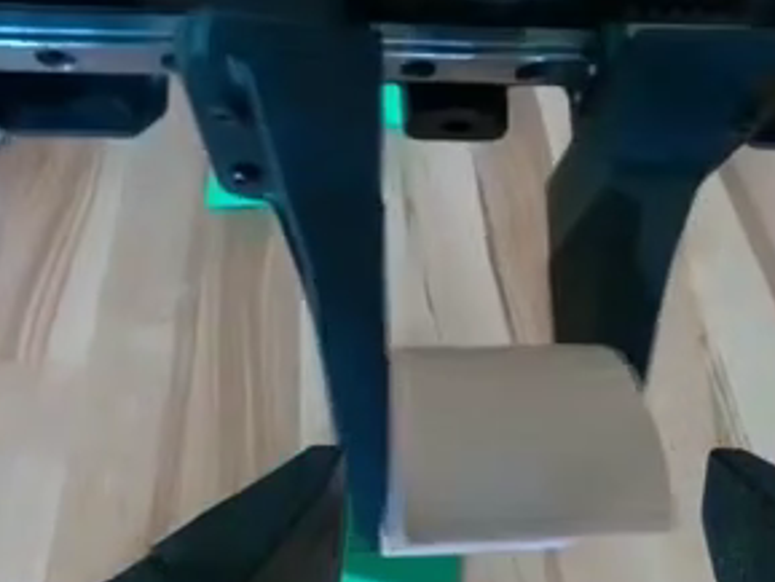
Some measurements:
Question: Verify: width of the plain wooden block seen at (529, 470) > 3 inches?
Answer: Nope

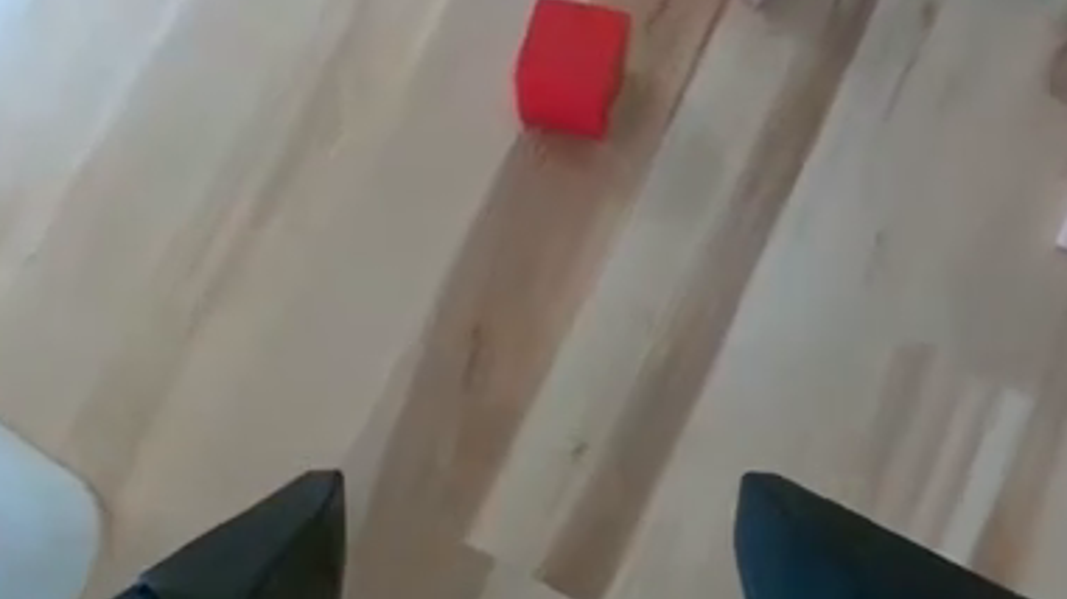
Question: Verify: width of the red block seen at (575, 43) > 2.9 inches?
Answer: Nope

